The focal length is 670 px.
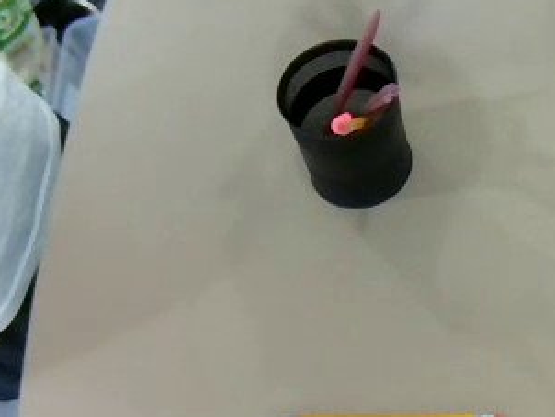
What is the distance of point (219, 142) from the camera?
578mm

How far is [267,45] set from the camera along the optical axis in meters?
0.616

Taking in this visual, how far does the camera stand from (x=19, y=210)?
0.689m

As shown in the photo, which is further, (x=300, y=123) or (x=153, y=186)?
(x=153, y=186)

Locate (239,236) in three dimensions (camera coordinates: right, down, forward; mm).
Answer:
(-30, 21, 528)

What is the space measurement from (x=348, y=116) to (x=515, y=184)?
15.9cm

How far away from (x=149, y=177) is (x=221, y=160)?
0.220ft

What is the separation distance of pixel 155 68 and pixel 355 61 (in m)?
0.297

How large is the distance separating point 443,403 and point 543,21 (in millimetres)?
349

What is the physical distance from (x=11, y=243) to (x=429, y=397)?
0.470 meters

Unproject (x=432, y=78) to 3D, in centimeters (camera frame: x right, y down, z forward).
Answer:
(12.9, -11.2, 54.9)

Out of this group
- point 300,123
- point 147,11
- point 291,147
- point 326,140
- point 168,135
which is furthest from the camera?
point 147,11

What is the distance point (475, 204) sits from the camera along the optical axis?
48.4cm

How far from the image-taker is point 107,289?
1.777 feet

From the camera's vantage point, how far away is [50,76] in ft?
6.296

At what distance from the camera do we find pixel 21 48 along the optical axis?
1795 millimetres

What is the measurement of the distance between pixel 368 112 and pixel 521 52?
0.205m

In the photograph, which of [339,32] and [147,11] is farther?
[147,11]

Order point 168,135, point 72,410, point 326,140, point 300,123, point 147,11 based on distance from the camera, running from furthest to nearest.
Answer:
1. point 147,11
2. point 168,135
3. point 72,410
4. point 300,123
5. point 326,140

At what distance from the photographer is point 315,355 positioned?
0.465m

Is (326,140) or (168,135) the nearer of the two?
(326,140)

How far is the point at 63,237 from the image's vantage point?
0.579 metres

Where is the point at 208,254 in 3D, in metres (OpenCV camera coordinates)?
(-0.055, 0.036, 0.528)
